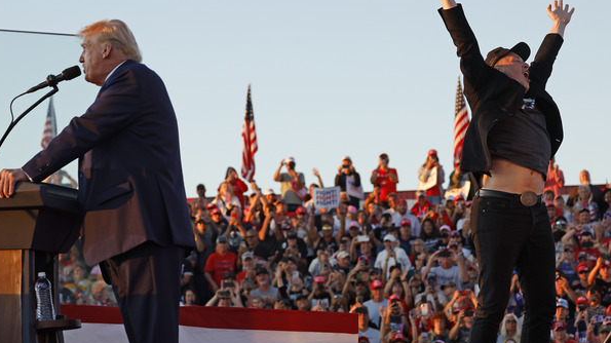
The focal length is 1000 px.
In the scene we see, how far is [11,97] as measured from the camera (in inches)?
205

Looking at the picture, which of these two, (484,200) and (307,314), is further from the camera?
(307,314)

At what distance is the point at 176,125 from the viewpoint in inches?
165

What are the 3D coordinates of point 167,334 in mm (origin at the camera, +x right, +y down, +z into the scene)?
(-540, 639, 3932)

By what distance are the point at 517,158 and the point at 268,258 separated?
33.1ft

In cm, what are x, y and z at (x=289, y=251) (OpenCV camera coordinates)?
(-23, 111, 1400)

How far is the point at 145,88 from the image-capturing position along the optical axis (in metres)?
4.07

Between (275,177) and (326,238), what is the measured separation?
387cm

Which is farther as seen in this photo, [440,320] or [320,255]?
[320,255]

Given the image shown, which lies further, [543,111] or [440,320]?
[440,320]

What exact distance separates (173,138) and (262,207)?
12.1 m

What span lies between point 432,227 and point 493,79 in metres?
9.70

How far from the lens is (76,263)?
577 centimetres

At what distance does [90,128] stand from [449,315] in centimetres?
793

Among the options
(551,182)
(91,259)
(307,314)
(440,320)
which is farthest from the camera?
(551,182)

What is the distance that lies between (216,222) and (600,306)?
627 cm

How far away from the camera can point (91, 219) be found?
405 centimetres

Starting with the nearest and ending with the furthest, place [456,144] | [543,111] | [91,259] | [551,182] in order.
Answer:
[91,259] → [543,111] → [551,182] → [456,144]

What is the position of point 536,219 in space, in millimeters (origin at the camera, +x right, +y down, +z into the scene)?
(1068, 221, 4658)

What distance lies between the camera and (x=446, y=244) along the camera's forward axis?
1344 centimetres

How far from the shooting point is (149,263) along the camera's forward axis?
3981 millimetres

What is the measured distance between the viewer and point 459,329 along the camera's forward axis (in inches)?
423

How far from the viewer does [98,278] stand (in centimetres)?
615
